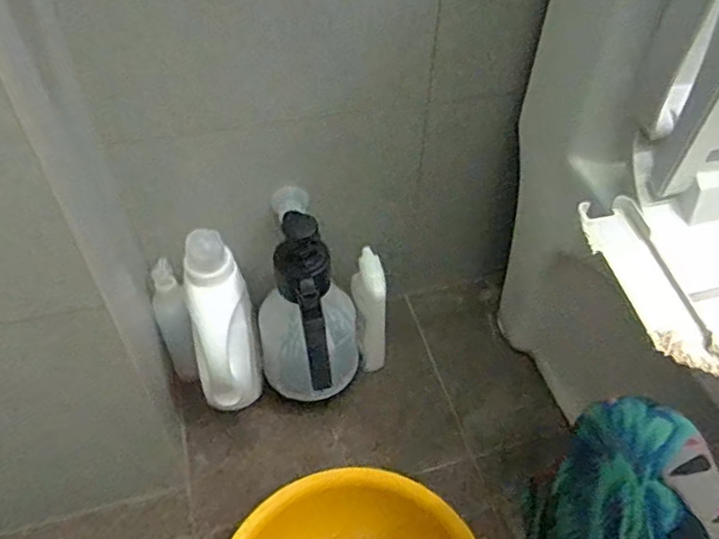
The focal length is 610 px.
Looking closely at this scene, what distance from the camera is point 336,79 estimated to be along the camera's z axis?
745mm

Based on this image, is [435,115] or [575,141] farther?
[435,115]

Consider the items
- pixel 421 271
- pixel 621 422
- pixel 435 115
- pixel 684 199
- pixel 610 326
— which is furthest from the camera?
pixel 421 271

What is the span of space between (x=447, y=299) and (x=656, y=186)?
452 millimetres

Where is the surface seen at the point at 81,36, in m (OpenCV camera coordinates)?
(-0.278, -0.234, 0.624)

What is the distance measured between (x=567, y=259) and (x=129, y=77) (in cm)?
56.3

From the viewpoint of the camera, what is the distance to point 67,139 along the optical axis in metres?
0.540

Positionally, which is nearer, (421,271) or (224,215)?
(224,215)

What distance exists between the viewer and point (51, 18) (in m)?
0.576

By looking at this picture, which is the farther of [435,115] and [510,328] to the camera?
[510,328]

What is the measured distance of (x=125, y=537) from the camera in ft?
2.635

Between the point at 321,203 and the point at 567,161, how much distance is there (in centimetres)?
33.6

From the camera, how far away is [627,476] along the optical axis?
45.1 centimetres

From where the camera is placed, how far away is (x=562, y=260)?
786 millimetres

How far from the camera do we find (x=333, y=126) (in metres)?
0.792

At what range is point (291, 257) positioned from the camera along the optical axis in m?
0.736

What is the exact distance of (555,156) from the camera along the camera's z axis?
0.739 m

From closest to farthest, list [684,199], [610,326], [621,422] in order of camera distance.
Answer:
[621,422]
[684,199]
[610,326]

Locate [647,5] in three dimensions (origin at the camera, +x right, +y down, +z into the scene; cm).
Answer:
(26.7, -24.5, 55.2)

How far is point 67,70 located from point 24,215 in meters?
0.198

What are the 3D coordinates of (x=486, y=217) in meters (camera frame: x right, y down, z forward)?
(0.197, -0.081, 0.934)

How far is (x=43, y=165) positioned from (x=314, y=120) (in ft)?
1.275

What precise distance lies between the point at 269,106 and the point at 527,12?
1.083 feet
